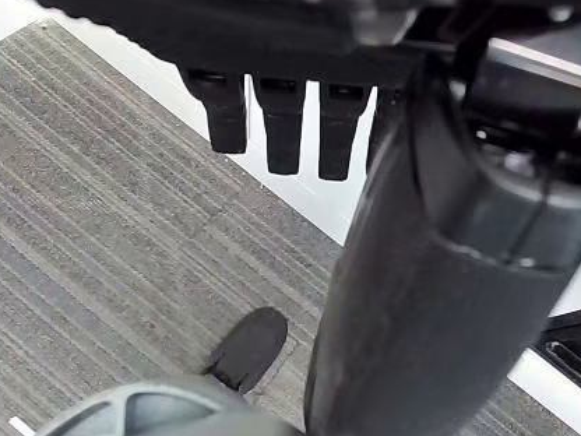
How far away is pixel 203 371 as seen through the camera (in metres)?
0.634

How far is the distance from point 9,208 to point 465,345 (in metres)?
0.766

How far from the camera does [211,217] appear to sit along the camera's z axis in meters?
0.713

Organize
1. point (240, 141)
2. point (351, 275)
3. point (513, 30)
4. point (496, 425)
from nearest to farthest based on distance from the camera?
point (513, 30)
point (351, 275)
point (240, 141)
point (496, 425)

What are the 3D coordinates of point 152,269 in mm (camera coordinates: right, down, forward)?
(-199, 73, 682)

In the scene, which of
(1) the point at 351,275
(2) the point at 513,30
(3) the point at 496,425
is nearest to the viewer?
(2) the point at 513,30

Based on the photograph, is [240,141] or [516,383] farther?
[516,383]

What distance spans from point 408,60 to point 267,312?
619 millimetres

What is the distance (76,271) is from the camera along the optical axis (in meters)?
0.677

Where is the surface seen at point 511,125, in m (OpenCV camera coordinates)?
(0.032, -0.013, 0.057)

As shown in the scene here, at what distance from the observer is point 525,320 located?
0.217ft

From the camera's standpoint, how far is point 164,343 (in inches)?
25.56

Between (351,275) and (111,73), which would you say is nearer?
(351,275)

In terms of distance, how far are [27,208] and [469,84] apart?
30.08 inches

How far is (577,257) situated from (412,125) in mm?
31

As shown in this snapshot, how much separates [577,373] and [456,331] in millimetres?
590

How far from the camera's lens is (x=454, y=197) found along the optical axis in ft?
0.184

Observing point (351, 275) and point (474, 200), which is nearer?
point (474, 200)

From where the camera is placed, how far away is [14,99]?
2.508 ft

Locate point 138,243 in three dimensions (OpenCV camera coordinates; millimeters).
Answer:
(-223, 36, 694)

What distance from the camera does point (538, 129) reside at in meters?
0.056

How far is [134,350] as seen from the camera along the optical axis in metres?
0.645

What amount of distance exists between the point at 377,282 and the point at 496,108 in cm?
3.4
